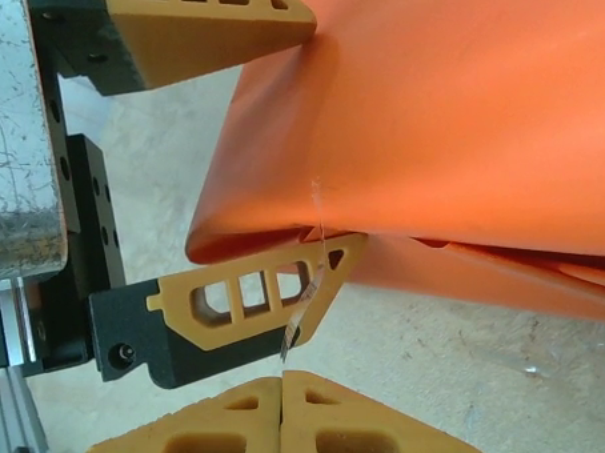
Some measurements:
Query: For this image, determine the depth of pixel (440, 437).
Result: 71mm.
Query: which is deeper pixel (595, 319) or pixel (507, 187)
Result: Pixel (595, 319).
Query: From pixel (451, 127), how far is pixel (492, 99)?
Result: 9mm.
